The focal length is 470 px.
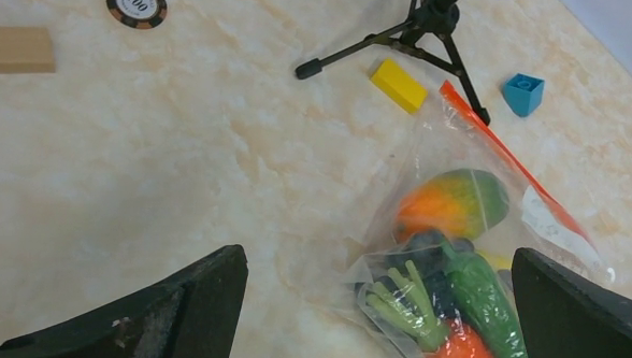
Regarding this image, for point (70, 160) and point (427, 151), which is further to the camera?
point (427, 151)

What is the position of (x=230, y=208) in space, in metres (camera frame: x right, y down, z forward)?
(-0.060, 0.021, 0.340)

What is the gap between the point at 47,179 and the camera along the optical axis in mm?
305

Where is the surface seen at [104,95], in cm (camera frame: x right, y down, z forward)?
(-14.0, -5.6, 33.3)

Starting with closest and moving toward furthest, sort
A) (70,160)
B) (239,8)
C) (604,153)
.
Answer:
(70,160) → (239,8) → (604,153)

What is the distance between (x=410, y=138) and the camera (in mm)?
419

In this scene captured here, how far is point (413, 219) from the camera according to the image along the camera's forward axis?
33.9 centimetres

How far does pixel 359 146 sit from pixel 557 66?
1.026ft

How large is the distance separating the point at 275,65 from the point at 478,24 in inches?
10.03

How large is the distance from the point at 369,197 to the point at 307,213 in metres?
0.057

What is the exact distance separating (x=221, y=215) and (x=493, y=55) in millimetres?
349

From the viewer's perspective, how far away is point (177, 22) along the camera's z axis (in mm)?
370

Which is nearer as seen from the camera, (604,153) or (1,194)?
(1,194)

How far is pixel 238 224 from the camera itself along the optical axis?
1.109ft

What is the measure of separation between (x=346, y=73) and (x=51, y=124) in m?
0.225

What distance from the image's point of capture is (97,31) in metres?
0.346

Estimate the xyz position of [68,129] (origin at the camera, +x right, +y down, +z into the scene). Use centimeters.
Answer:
(-15.7, -3.1, 31.8)

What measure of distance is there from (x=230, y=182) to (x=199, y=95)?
69 millimetres

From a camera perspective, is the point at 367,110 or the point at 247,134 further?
the point at 367,110

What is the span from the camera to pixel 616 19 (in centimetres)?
59.6

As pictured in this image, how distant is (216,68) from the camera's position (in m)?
0.370

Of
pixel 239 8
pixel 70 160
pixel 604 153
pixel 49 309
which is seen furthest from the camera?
pixel 604 153

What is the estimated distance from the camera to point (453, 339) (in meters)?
0.277
